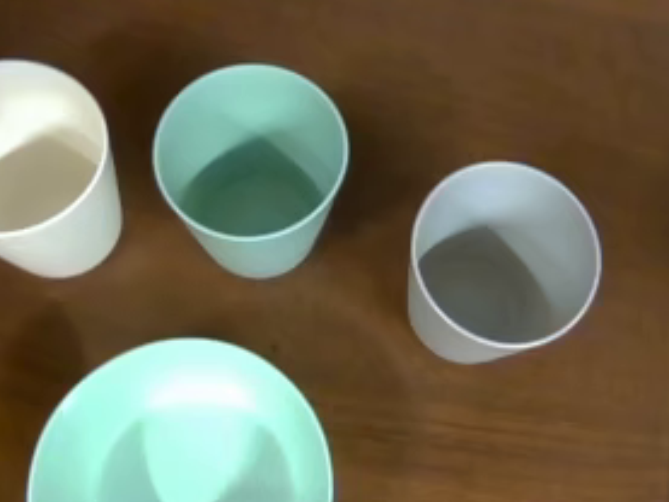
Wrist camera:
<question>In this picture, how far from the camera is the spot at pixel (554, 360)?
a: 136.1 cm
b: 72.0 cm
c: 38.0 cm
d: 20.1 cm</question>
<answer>c</answer>
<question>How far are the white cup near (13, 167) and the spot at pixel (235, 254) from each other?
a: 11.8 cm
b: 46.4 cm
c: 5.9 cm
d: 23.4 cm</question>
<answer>a</answer>
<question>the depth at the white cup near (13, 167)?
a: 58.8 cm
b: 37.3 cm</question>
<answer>b</answer>
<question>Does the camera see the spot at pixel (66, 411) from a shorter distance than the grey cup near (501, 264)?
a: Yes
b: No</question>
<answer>a</answer>
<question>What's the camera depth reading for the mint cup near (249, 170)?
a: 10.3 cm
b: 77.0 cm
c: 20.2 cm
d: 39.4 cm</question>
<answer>d</answer>
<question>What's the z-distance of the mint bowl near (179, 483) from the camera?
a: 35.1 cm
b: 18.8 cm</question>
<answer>a</answer>
